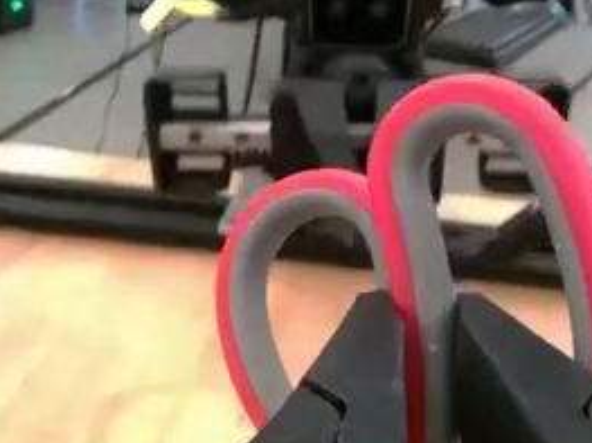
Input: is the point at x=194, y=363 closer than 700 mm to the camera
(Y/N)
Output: Y.
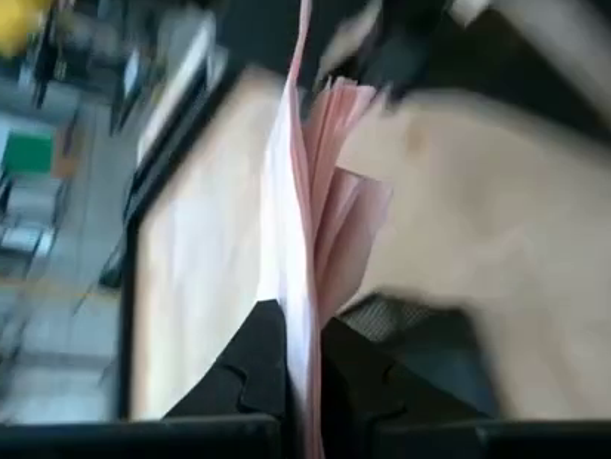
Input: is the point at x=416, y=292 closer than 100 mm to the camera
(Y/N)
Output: N.
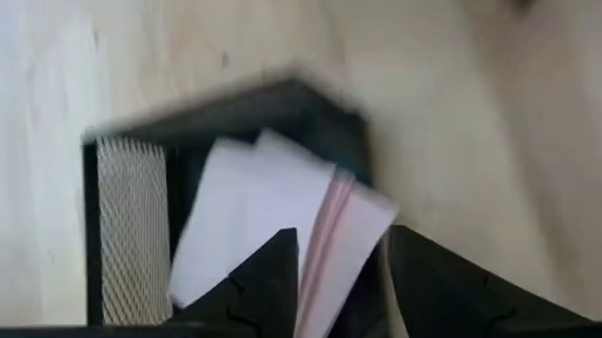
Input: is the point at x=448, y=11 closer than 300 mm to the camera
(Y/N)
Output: Y.
